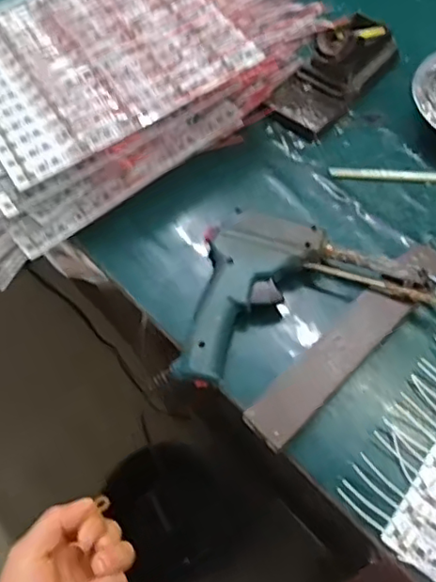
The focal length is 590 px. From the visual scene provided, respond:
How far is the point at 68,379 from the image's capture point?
1228 mm

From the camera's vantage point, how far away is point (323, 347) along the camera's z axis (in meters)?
0.438

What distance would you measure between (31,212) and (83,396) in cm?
80.3

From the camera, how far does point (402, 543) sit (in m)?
0.388

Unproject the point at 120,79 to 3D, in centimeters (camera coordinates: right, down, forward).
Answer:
(-8.2, -17.8, 48.8)

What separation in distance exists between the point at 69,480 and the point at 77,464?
33 millimetres

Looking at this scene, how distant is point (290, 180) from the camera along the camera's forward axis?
0.524m

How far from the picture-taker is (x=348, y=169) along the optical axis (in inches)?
20.77

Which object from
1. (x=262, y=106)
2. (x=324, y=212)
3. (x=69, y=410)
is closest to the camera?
(x=324, y=212)

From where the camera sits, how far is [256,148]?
543 millimetres

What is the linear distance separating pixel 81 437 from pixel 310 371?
2.908 ft

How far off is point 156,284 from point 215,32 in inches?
8.89

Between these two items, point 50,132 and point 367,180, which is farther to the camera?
point 367,180

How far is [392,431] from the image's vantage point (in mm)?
418

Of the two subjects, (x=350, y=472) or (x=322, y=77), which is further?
(x=322, y=77)

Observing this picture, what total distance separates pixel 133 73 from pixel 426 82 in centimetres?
27.8

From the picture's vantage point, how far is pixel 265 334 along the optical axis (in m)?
0.460

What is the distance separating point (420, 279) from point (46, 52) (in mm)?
373

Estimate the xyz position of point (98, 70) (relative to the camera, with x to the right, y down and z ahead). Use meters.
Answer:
(-0.102, -0.188, 0.495)

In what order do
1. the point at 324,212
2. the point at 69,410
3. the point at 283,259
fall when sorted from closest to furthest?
1. the point at 283,259
2. the point at 324,212
3. the point at 69,410

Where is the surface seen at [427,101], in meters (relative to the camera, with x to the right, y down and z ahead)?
(0.200, -0.182, 0.542)

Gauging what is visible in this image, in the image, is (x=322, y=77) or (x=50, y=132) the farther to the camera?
(x=322, y=77)

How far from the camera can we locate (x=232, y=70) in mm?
485
